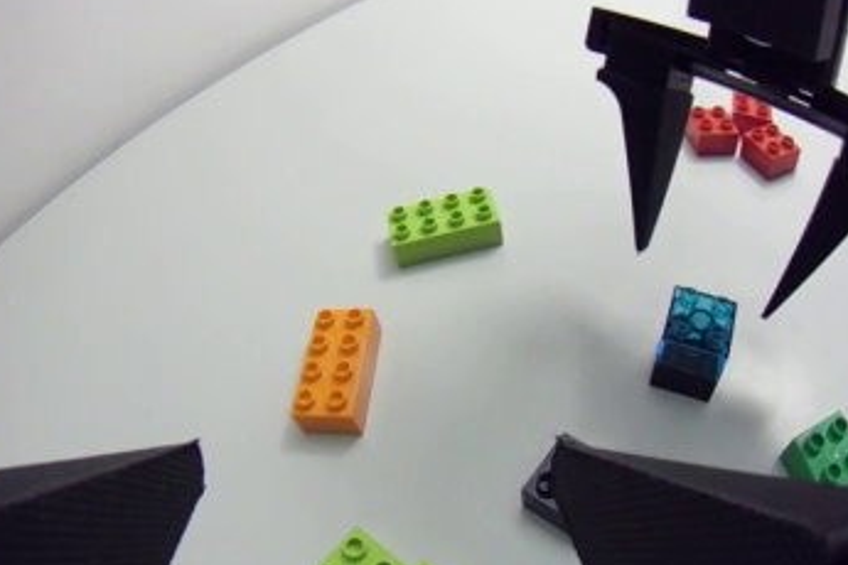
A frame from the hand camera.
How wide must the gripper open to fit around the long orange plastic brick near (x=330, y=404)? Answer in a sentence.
It measures about 34 mm.
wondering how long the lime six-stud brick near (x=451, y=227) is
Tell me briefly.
Looks like 64 mm.
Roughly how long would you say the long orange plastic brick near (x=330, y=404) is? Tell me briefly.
Maybe 62 mm.
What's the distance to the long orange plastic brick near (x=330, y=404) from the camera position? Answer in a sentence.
The camera is 253 mm from the long orange plastic brick near (x=330, y=404).
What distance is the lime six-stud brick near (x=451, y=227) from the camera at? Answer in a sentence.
I'd estimate 310 mm.
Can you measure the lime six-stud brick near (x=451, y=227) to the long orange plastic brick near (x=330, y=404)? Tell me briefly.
About 123 mm.
